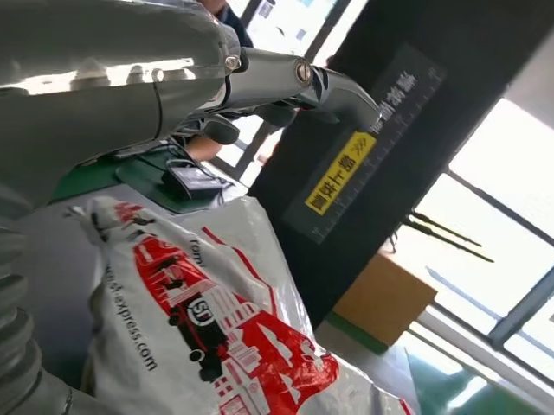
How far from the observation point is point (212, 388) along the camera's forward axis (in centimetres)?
20.5

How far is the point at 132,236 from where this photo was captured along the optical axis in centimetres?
23.2

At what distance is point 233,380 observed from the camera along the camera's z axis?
209 mm

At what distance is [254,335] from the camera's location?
0.731ft

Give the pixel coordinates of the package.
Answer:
[199, 329]

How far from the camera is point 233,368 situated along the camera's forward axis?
211 mm

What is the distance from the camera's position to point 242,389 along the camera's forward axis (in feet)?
0.684

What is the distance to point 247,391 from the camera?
8.22 inches

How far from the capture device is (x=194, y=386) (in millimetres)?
203
